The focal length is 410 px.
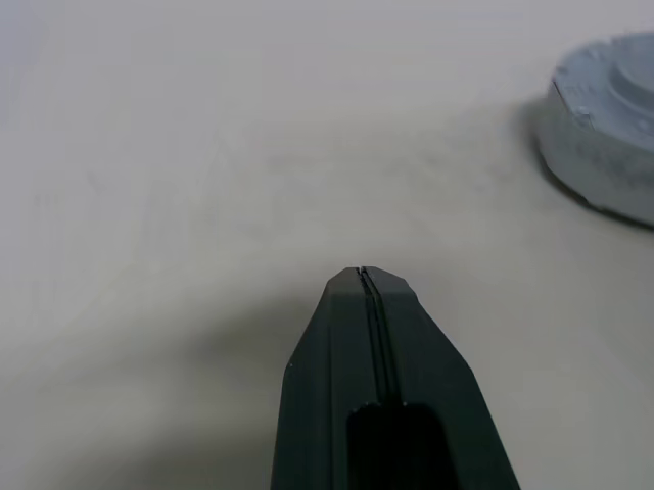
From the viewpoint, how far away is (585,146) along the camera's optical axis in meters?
0.138

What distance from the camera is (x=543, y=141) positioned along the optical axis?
0.160 meters

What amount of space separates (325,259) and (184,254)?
0.047m

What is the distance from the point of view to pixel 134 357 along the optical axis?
0.355ft

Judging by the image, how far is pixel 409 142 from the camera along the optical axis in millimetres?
174

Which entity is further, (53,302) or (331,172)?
(331,172)

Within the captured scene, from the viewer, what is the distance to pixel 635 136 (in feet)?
0.423

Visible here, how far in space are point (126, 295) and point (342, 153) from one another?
98 millimetres

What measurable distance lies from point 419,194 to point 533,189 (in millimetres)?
44

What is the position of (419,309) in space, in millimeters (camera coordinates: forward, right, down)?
(73, 17, 11)

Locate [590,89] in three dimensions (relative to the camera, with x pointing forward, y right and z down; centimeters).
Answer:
(14.6, 9.7, -5.9)

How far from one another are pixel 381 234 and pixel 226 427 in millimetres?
77

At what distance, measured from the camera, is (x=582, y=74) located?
153 mm

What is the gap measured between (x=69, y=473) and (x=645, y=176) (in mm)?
182

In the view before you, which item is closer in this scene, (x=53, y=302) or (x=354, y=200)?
(x=53, y=302)

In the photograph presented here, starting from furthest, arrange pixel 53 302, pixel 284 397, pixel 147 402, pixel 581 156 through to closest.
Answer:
pixel 581 156 → pixel 53 302 → pixel 147 402 → pixel 284 397

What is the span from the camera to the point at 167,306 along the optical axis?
0.119m

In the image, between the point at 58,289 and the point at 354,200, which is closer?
the point at 58,289

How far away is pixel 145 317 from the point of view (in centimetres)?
11.7

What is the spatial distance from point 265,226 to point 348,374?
8.8 cm

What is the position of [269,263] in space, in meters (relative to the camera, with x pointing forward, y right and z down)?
(0.129, -0.018, 0.005)

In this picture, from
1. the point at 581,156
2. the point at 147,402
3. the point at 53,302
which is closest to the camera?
the point at 147,402

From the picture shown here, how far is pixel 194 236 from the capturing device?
0.452ft
